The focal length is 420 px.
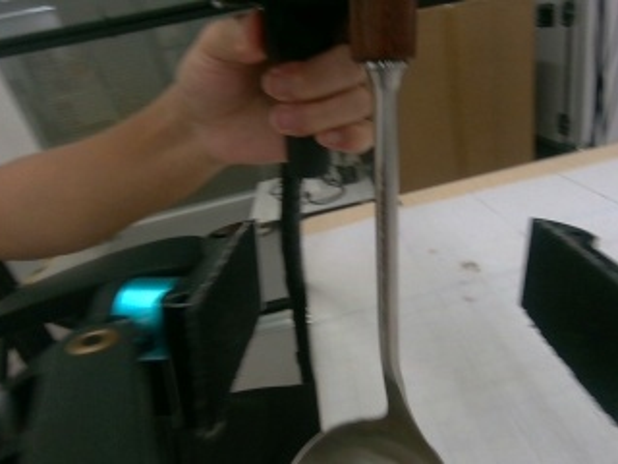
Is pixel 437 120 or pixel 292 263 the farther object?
pixel 437 120

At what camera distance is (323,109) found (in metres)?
0.215

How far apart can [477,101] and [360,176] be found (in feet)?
2.481

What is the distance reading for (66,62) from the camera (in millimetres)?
2298

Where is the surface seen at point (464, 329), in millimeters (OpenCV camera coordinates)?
(130, 81, 339)

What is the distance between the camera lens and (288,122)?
21.7cm

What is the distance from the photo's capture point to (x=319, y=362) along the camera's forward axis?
13.73 inches

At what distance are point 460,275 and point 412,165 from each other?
163.8 centimetres

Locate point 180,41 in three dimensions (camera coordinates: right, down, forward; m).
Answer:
(-0.684, -1.023, 2.320)

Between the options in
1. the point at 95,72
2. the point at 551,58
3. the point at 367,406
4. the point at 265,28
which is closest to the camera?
the point at 265,28

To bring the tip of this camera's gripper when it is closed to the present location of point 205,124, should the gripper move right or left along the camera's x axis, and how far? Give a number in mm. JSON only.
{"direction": "left", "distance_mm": 80}

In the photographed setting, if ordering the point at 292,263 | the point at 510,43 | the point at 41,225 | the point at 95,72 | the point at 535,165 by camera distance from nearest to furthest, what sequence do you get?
the point at 41,225, the point at 292,263, the point at 535,165, the point at 510,43, the point at 95,72

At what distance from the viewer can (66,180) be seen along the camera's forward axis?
303mm

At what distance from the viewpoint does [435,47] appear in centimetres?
174.7

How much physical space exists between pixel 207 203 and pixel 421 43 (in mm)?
1657

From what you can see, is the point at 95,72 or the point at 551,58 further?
the point at 95,72

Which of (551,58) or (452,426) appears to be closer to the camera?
(452,426)

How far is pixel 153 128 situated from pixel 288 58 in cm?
11.0

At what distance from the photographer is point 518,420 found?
0.254 meters

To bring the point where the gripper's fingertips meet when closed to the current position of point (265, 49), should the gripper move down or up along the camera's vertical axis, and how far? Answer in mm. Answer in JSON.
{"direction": "up", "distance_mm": 92}

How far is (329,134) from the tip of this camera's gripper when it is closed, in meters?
0.130

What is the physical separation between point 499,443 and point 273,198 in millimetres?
2221

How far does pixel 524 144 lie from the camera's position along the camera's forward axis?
6.365 feet

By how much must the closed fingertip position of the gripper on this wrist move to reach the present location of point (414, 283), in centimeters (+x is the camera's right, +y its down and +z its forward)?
(8.6, 4.5, 30.3)

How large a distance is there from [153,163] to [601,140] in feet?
4.790

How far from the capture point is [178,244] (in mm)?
539

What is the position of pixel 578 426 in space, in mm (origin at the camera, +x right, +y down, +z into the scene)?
(164, 118, 239)
